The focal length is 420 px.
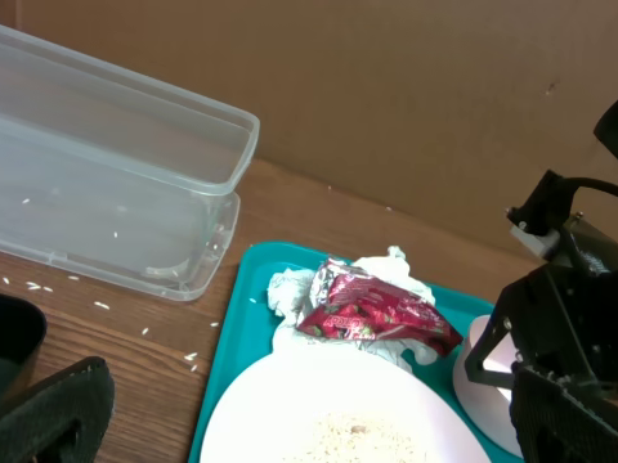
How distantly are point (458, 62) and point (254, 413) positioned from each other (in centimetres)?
47.6

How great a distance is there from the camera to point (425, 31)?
51.0cm

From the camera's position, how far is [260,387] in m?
0.261

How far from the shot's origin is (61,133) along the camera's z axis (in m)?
0.435

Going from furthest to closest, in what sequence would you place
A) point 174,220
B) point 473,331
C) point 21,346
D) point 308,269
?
1. point 308,269
2. point 473,331
3. point 174,220
4. point 21,346

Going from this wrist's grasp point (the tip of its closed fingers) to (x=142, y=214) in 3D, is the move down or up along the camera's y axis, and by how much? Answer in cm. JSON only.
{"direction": "up", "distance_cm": 4.7}

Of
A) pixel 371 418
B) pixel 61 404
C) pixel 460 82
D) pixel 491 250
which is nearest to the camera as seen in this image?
pixel 61 404

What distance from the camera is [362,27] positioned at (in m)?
0.516

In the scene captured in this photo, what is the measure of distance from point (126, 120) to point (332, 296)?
279 mm

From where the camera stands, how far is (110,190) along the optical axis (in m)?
0.289

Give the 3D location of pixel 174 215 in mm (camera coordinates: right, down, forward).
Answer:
(-97, -12, 302)

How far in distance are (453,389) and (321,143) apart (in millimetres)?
376

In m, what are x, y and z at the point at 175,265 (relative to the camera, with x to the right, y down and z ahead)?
(-0.109, 0.028, 0.343)

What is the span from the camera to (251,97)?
57.4 cm

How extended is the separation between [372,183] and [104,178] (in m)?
0.407

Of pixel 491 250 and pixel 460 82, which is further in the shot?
pixel 491 250

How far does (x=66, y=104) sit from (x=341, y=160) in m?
0.345

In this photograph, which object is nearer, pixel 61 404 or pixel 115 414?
pixel 61 404

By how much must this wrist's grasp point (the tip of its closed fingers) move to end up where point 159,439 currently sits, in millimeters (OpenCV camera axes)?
(-85, 83, 140)

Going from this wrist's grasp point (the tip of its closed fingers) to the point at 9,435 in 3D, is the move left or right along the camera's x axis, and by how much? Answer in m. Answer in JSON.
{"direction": "left", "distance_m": 0.047}

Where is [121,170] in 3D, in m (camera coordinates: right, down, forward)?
(-0.118, -0.039, 0.265)

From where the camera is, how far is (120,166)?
0.265 metres

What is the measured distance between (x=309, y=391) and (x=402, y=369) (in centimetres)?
9.3

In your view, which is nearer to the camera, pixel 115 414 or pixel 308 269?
pixel 115 414

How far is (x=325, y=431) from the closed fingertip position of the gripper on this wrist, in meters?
0.187

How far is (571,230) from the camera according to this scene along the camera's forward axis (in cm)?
26.7

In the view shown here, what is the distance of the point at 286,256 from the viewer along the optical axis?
41.0 cm
